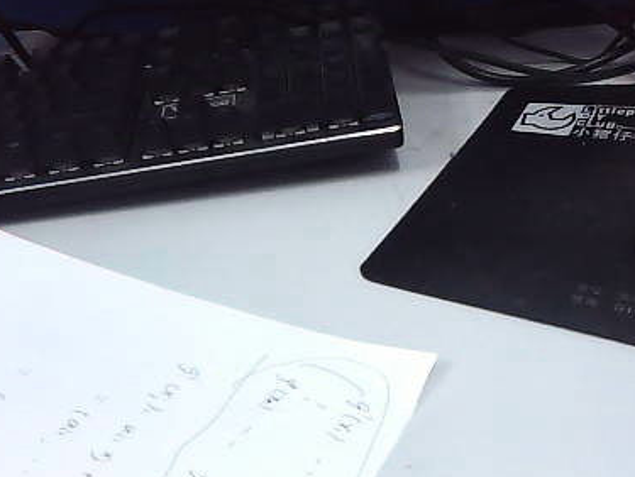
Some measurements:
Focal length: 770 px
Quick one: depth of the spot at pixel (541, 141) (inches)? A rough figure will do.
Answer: Around 16 in.
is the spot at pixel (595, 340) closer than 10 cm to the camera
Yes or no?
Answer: no
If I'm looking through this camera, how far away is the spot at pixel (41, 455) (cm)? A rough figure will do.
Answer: That's 28 cm.
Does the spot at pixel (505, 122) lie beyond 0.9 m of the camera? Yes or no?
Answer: no
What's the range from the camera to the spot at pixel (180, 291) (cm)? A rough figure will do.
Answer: It's about 35 cm away.
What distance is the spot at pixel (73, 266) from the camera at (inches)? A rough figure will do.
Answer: Estimated at 15 in.
